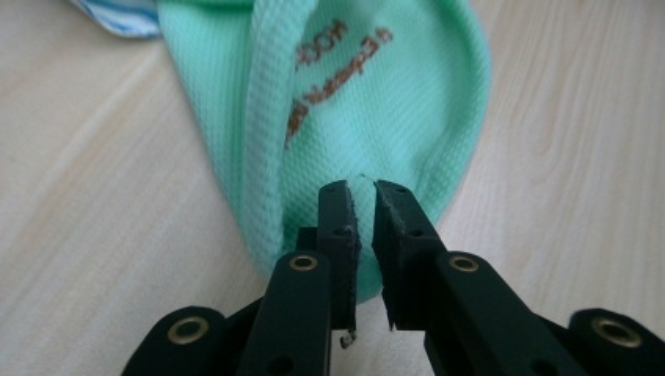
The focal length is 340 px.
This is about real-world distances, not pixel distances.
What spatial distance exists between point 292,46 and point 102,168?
7.7cm

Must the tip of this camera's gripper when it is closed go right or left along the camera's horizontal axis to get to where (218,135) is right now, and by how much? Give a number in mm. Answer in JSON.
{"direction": "left", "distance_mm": 46}

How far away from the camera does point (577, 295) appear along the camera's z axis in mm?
124

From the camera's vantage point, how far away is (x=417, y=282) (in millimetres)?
74

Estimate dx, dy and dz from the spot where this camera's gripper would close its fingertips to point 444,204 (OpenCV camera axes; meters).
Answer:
(0.032, -0.001, 0.013)

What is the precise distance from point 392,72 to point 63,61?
0.127 meters

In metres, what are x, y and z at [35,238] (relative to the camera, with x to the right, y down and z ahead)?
(-0.092, 0.016, 0.104)

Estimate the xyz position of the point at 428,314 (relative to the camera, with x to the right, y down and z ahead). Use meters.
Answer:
(0.021, 0.027, 0.073)

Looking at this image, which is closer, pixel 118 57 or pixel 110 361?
pixel 110 361

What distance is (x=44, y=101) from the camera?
119 mm

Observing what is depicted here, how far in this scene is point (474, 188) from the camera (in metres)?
0.132

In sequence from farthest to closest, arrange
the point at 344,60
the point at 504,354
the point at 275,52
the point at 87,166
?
the point at 344,60 → the point at 87,166 → the point at 275,52 → the point at 504,354

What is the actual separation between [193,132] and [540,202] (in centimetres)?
13.6

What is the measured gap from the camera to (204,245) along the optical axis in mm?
111

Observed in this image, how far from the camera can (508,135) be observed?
14.4cm

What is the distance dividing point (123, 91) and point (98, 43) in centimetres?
2.5

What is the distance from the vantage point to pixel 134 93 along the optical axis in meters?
0.125

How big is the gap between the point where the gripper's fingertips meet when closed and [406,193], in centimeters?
2.4

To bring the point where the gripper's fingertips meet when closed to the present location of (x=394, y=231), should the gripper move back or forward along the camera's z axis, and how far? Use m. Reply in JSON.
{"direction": "back", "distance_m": 0.035}

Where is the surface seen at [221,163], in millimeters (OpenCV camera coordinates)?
(-37, -8, 114)

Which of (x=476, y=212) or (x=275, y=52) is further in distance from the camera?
(x=476, y=212)

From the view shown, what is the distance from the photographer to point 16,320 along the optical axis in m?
0.097

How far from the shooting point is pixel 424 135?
137 millimetres

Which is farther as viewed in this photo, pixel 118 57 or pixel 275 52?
pixel 118 57

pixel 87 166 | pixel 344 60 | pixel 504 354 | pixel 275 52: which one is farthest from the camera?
pixel 344 60

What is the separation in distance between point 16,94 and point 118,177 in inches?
1.92

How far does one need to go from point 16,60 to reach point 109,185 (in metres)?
0.062
